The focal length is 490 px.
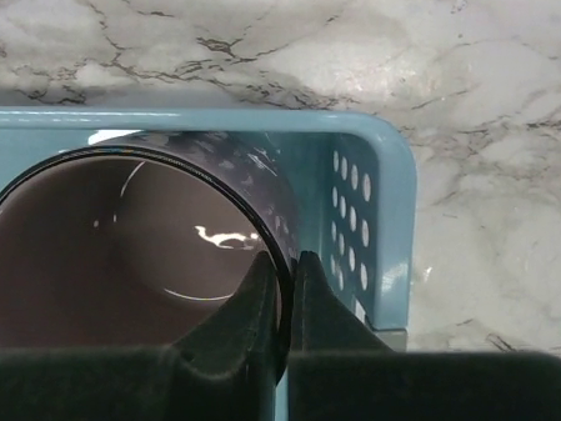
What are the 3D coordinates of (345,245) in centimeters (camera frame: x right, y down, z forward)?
(2.5, 1.3, 18.5)

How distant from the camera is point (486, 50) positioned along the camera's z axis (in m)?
0.207

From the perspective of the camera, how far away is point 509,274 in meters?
0.236

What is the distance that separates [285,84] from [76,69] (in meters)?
0.087

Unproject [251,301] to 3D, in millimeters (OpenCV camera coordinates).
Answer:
(-6, 19, 103)

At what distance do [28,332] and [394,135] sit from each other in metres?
0.123

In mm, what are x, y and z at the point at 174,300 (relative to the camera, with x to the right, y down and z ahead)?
(-43, 37, 204)

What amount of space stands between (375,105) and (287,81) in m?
0.040

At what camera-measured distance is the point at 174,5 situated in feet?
0.656

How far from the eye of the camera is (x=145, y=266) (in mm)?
202

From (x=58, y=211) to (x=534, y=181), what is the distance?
201mm

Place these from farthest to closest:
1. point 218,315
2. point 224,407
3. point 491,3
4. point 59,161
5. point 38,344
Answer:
point 491,3 → point 38,344 → point 59,161 → point 218,315 → point 224,407

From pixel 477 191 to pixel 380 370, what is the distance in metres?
0.210

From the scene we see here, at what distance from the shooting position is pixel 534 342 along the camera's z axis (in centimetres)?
24.7

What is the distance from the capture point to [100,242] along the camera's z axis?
0.189 metres

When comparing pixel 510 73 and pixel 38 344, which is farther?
pixel 510 73

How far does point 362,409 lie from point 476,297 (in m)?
0.229

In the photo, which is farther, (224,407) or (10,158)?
(10,158)

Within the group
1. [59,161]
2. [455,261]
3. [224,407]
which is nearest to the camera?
[224,407]

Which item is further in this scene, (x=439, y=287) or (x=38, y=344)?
(x=439, y=287)

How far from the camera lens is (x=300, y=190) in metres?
0.220

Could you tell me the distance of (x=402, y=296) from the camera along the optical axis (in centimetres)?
14.4

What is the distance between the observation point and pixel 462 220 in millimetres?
228
